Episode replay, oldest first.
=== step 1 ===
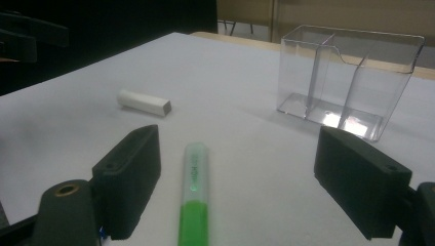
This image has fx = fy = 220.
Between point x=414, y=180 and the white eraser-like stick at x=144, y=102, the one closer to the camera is point x=414, y=180.
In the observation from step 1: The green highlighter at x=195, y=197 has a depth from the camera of 8.0 inches.
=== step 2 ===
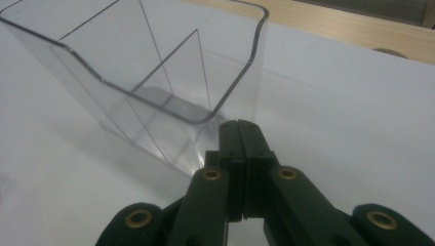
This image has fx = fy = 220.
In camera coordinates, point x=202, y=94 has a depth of 8.2 inches.
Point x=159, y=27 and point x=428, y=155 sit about 11.4 inches from each other.
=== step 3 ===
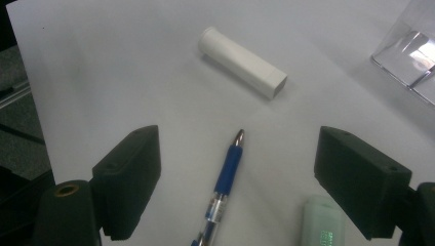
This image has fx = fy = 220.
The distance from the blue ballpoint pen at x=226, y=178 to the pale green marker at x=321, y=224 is 2.7 inches.
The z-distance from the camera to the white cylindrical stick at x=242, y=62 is 7.7 inches.
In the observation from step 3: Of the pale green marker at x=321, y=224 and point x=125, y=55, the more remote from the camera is point x=125, y=55.
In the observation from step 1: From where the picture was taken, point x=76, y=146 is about 11.4 inches away.
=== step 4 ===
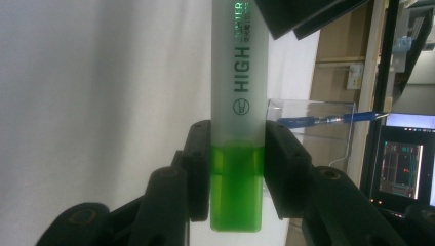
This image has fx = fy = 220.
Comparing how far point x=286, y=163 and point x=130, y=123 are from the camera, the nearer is point x=286, y=163.
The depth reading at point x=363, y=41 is 60.8 inches.
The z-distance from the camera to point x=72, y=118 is 4.3 inches.
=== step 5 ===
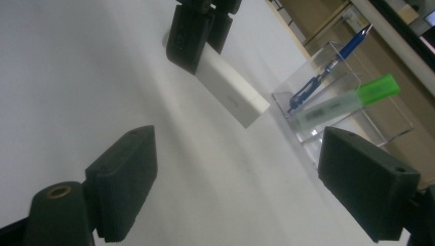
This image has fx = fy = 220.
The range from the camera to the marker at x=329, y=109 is 10.3 inches.
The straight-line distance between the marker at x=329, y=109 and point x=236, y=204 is 6.3 inches.
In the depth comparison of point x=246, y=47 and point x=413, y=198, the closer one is point x=413, y=198.
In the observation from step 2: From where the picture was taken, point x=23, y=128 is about 8.0 inches away.
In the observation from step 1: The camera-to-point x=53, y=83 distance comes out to 17.9 inches.
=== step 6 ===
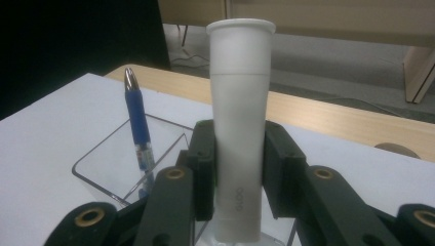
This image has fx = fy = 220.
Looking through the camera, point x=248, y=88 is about 3.2 inches away.
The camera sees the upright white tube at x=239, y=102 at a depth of 3.2 inches.
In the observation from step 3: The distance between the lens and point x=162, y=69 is 9.1 inches.
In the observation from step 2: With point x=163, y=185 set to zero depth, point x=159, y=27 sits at 4.5 inches.
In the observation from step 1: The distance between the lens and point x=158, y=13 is 43.8 inches.
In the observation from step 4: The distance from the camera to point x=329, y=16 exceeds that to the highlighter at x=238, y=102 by 1.7 inches.
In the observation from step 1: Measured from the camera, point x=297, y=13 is 63.2 inches away.
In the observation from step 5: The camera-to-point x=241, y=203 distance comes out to 7.8 inches.
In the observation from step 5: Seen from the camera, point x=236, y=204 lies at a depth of 7.7 inches.
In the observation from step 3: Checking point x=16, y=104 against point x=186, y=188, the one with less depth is point x=186, y=188.
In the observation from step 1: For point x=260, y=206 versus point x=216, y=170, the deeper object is point x=216, y=170.
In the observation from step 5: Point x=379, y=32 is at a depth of 54.9 inches.
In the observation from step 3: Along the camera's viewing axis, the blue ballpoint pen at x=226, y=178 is 6.5 inches out.
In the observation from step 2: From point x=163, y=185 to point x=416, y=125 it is 7.9 inches.
